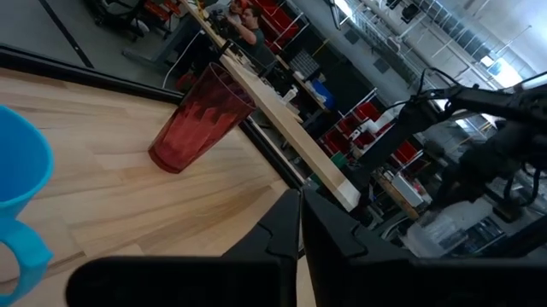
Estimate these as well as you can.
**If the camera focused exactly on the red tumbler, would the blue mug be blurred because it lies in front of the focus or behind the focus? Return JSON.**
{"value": "in front of the focus"}

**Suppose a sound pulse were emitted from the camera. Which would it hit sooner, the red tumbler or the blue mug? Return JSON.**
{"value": "the blue mug"}

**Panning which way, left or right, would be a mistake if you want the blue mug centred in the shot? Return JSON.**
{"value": "right"}

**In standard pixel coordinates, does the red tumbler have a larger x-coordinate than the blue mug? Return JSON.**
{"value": "yes"}

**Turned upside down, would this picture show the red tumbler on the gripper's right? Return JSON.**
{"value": "yes"}

